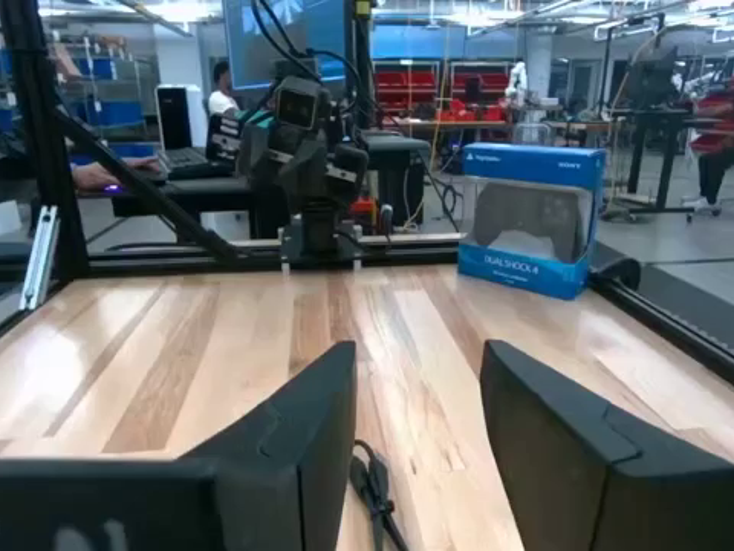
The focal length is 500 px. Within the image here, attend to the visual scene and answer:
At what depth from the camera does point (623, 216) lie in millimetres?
3954

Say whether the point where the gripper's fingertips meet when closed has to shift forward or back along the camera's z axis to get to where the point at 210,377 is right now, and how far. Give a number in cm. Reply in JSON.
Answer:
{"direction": "forward", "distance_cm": 37.7}

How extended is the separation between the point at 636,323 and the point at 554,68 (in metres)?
4.72

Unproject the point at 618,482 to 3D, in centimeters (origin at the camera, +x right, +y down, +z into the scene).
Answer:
(2.9, 2.4, 5.6)

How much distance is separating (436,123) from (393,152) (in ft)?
10.05

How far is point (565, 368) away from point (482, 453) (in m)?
0.18

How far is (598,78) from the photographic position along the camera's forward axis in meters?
4.47

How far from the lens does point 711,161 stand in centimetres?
402.9

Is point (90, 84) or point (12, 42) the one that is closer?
point (12, 42)

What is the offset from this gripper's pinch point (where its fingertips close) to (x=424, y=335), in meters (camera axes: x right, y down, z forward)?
(0.056, 0.051, 0.463)

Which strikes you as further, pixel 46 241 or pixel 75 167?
pixel 75 167

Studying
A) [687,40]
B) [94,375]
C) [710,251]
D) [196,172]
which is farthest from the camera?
[687,40]

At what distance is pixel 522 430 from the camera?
8.2 cm

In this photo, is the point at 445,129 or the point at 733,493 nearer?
the point at 733,493

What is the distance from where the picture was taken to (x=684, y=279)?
2.79 meters

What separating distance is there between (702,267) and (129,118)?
4121 mm

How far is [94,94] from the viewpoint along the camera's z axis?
3.69 meters

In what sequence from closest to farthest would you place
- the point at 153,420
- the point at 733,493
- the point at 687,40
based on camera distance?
the point at 733,493 < the point at 153,420 < the point at 687,40

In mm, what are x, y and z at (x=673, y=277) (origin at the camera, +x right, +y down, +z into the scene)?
(1800, 14, 2874)

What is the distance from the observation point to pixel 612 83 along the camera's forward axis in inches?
166.83

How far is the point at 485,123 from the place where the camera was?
4.12 metres

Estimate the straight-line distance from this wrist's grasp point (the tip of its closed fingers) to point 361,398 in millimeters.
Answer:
362

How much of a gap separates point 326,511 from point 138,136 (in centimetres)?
419.1

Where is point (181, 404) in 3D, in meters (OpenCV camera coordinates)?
(-0.167, 0.116, 0.441)

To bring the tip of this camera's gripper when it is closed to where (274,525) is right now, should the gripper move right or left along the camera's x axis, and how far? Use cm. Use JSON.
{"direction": "left", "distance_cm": 2.0}

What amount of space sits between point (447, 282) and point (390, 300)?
0.366ft

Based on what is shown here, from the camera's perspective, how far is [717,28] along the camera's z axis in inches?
167.35
